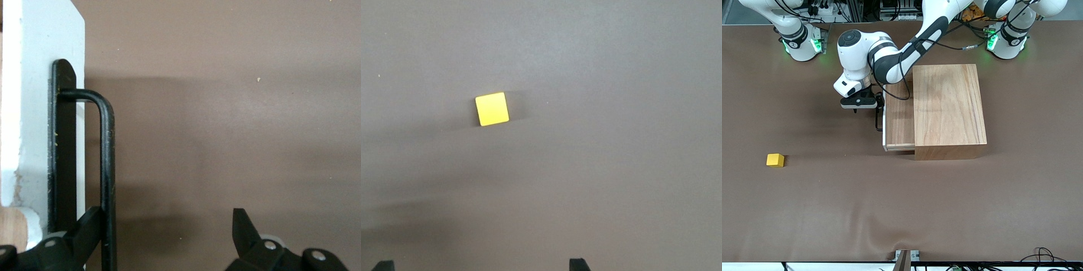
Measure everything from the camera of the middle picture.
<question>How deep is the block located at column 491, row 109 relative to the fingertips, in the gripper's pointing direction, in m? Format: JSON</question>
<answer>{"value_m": 0.359}</answer>
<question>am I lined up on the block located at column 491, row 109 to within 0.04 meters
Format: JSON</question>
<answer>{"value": false}</answer>
